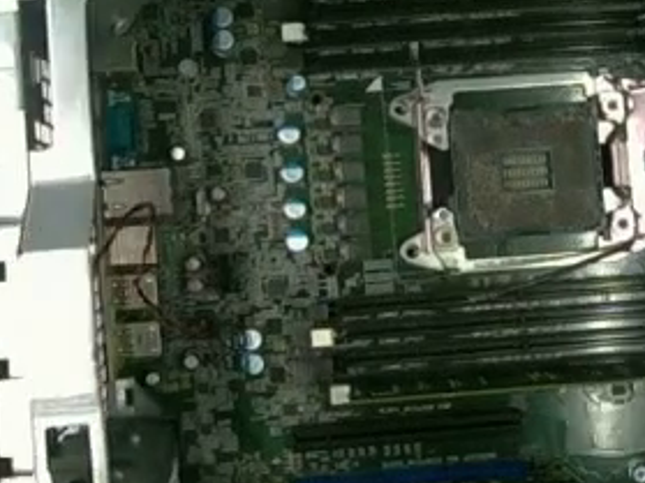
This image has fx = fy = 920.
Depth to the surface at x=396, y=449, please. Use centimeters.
36.2 centimeters

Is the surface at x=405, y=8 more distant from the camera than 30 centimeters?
yes

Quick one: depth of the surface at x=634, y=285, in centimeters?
36.9 centimeters

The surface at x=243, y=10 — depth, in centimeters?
35.5 centimeters

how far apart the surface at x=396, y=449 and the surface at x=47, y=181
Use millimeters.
198 millimeters

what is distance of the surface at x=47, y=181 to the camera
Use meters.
0.216 meters

